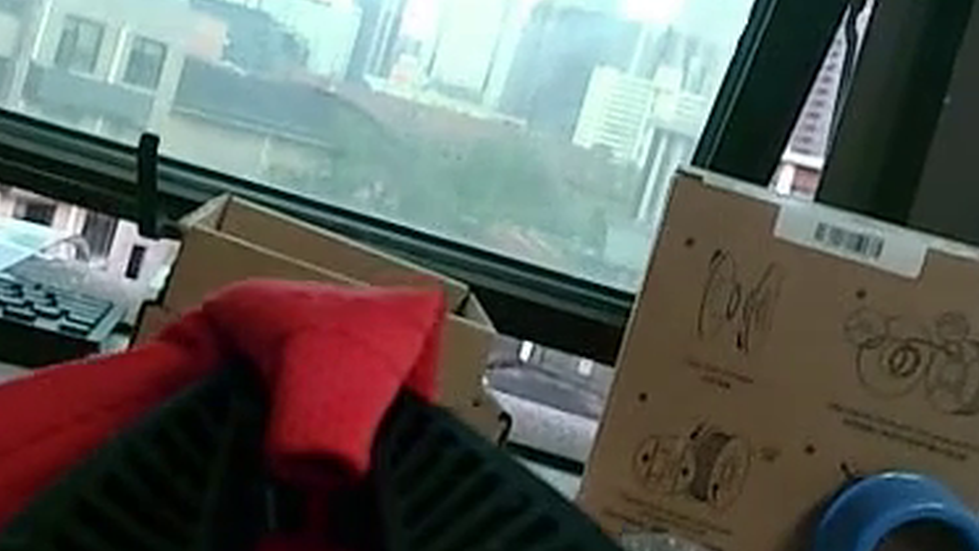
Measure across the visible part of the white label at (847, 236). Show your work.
Real size ≈ 6.9 cm
Edges: (778, 215), (924, 259)
Size in pixels = sqrt((924 - 778)^2 + (259 - 215)^2) = 152 px
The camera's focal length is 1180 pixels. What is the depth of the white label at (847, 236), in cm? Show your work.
Distance = focal length * real size / size in pixels = 1180 * 6.9 / 152 = 53.6 cm
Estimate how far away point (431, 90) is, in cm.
83.9
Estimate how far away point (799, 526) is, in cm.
56.5
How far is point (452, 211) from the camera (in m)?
0.849
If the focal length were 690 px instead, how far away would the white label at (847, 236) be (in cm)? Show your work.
Distance = focal length * real size / size in pixels = 690 * 6.9 / 152 = 31.3 cm
